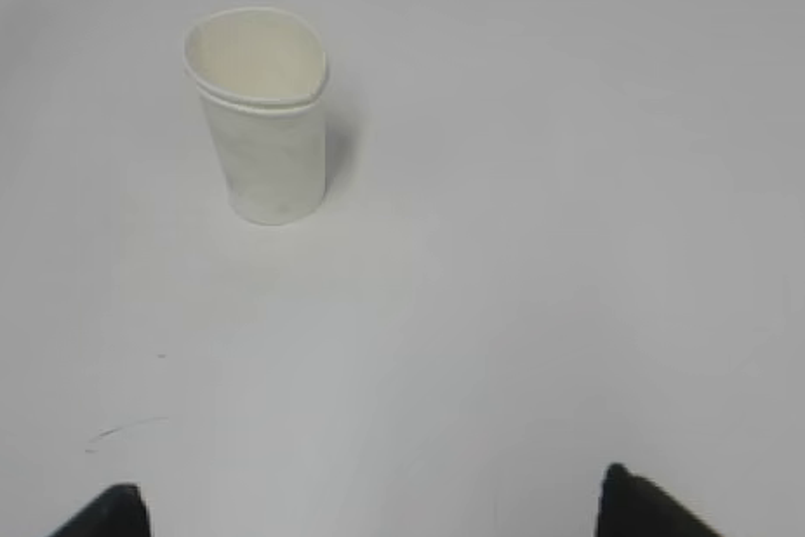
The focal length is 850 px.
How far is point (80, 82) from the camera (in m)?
0.53
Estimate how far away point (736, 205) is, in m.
0.47
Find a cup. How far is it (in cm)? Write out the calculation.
Position in the image: (259, 112)
Endpoints: (239, 9), (307, 214)
Apparent size = √((307 - 239)² + (214 - 9)²) = 216 px
Real size ≈ 10.5 cm
Distance = focal length · real size / apparent size = 850 · 10.5 / 216 = 41.3 cm
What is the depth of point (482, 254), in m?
0.45
